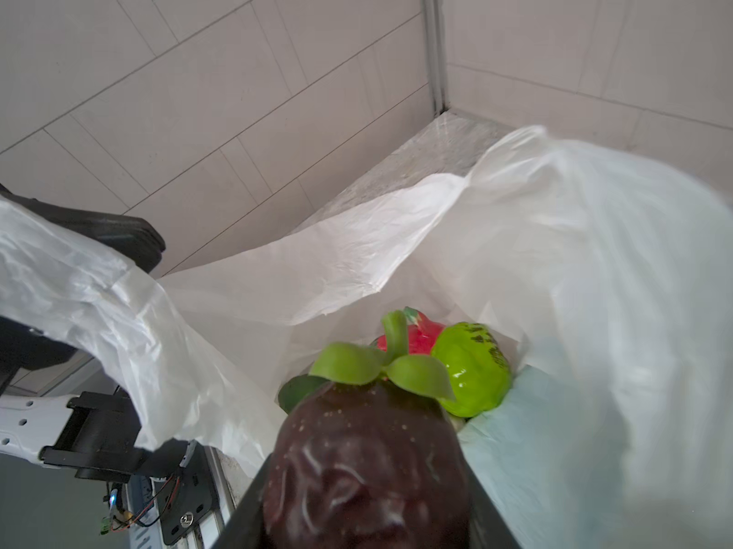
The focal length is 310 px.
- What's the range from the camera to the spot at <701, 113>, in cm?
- 38.2 cm.
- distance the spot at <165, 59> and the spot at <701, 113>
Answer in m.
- 0.724 m.
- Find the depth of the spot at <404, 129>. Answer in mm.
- 778 mm.
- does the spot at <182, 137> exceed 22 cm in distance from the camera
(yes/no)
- Yes.
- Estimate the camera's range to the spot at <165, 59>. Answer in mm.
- 480 mm.
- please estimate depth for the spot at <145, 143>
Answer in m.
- 0.511 m.
